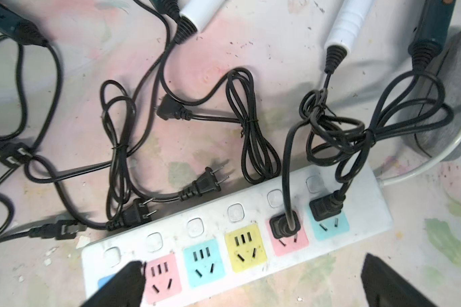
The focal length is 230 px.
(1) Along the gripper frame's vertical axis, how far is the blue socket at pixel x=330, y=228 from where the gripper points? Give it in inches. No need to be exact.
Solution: The up/down move of the end effector in its own frame that lines it up with the blue socket at pixel x=330, y=228 is 3 inches down.
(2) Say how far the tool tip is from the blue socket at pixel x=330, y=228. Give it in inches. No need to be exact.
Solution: Straight-line range from the fingertips to the blue socket at pixel x=330, y=228: 6 inches.
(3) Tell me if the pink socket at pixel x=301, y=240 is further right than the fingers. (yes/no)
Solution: Yes.
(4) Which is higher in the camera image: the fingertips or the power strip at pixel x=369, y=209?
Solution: In the camera image, the power strip at pixel x=369, y=209 appears higher than the fingertips.
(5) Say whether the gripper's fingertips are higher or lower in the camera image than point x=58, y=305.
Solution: The gripper's fingertips are higher in the camera image.
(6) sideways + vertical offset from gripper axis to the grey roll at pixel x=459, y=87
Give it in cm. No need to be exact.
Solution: In the end effector's frame, pointing the fingers straight at the grey roll at pixel x=459, y=87 calls for a shift of 22 centimetres right and 3 centimetres up.
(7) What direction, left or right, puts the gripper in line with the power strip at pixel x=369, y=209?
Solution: The power strip at pixel x=369, y=209 lies to the gripper's right.
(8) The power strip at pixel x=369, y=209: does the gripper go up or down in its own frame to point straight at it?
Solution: To aim directly at the power strip at pixel x=369, y=209, the end effector must shift, in its own frame, down.
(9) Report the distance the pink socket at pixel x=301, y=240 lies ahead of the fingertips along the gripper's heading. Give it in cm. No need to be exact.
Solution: The pink socket at pixel x=301, y=240 lies ahead of the gripper tips, along the gripper axis, by 9 centimetres.
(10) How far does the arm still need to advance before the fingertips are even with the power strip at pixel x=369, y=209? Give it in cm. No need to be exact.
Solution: Along the gripper's pointing direction, the power strip at pixel x=369, y=209 lies ahead of the fingertips by 11 centimetres.
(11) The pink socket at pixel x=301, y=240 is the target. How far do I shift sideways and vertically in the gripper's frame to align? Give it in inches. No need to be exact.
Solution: Aligning the claw with the pink socket at pixel x=301, y=240 in gripper coordinates takes 2 inches right and 4 inches down.
